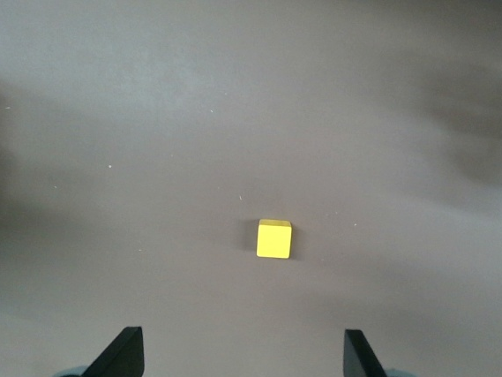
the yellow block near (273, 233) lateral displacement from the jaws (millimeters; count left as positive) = -21
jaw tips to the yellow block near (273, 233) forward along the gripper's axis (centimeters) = 35.7
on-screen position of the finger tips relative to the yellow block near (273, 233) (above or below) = below
